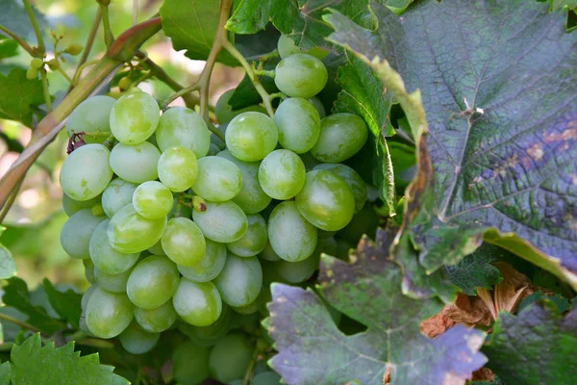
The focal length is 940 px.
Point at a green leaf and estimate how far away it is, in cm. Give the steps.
Pixel: (63, 302)
Endpoints: (42, 280), (79, 320)
Span in pixels = √((79 - 42)² + (320 - 280)²) = 54 px
True span ≈ 2.5 cm
Distance = focal length × true span / span in pixels = 940 × 2.5 / 54 = 43.5 cm
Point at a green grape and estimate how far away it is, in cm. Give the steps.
Pixel: (249, 186)
Endpoints: (228, 150), (259, 212)
Span in pixels = √((259 - 228)² + (212 - 150)²) = 69 px
True span ≈ 2.6 cm
Distance = focal length × true span / span in pixels = 940 × 2.6 / 69 = 35.4 cm
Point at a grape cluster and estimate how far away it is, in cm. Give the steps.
Pixel: (207, 214)
Endpoints: (83, 300), (354, 115)
Span in pixels = √((354 - 83)² + (300 - 115)²) = 328 px
True span ≈ 12.3 cm
Distance = focal length × true span / span in pixels = 940 × 12.3 / 328 = 35.2 cm
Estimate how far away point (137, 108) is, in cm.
34.4
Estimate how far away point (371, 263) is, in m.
0.31
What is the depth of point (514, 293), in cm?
35.2
